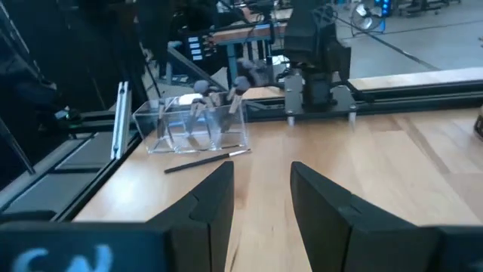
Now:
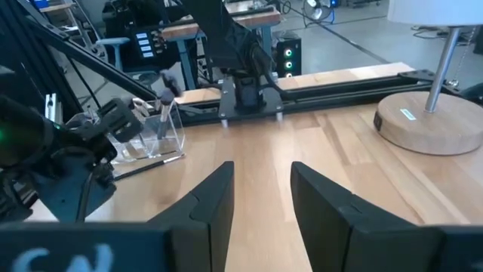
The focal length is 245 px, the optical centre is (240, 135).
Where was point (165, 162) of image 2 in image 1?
[230, 155]
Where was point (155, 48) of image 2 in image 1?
[204, 52]
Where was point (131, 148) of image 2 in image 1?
[193, 139]
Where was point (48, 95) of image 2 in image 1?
[121, 83]
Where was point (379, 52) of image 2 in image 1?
[439, 64]
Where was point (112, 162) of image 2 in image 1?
[175, 152]
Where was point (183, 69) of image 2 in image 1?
[230, 74]
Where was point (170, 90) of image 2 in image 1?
[247, 79]
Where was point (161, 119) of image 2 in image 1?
[230, 110]
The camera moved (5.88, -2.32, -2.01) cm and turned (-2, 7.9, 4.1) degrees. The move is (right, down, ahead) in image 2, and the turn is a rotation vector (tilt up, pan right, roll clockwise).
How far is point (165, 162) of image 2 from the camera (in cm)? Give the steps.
Match in image 1: (230, 155)
Lens distortion: small
Corrected for the turn = (230, 155) rotated by (2, -7.9, -4.1) degrees = (197, 149)
Shift in x = 197 − 165 = 32 px
Pixels from centre = 197 − 240 = -43 px
Depth = (focal length × move right − pixels from centre × move ahead) / shift = (245 × 5.88 − (-43) × (-2.01)) / 32 = (1440.6 − 86.43) / 32 = 1354.17 / 32 = 42.3 cm
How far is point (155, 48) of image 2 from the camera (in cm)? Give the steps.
Match in image 1: (204, 52)
Lens distortion: small
Corrected for the turn = (204, 52) rotated by (2, -7.9, -4.1) degrees = (161, 44)
Shift in x = 161 − 155 = 6 px, too small to triangulate
Estimated depth ≈ 170.1 cm
